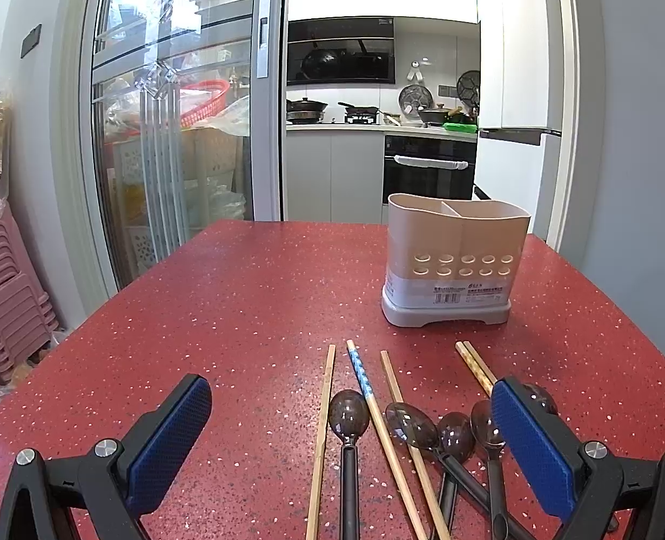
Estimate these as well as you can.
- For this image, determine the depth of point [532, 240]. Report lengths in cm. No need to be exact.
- About 66 centimetres.
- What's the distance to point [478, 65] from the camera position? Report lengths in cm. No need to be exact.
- About 202 centimetres.
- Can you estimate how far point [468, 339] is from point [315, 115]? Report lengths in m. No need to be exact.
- About 2.22 metres.
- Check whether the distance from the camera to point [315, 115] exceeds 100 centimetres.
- Yes.
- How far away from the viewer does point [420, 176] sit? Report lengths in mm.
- About 2028 millimetres.
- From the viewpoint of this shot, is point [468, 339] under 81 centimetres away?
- Yes.
